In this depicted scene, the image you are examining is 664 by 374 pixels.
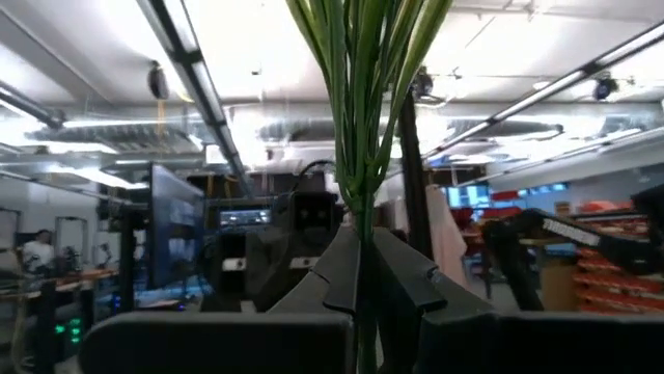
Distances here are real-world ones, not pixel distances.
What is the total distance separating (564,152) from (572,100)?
36.45 inches

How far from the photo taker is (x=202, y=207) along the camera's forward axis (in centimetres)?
168.1

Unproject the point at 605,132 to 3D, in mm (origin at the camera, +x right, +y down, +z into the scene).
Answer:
(4136, -883, 5082)

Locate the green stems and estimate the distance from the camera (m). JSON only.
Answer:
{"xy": [357, 124], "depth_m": 0.102}

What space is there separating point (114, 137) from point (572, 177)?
6812 mm

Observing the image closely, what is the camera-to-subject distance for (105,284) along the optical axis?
4630 millimetres

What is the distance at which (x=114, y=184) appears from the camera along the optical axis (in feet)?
16.626

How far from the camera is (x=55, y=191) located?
468.3cm

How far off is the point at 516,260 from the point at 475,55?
354.8 cm

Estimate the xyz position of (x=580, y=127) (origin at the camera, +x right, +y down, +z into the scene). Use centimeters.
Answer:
(375.0, -96.0, 507.9)

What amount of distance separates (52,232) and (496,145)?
6628 mm

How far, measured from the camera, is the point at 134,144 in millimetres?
4587

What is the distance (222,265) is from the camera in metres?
0.290

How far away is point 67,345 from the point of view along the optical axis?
3781 mm

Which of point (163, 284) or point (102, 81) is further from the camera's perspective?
point (102, 81)

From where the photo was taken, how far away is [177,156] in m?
5.046

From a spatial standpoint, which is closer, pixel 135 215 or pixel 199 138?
pixel 135 215

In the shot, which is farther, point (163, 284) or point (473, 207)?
point (473, 207)
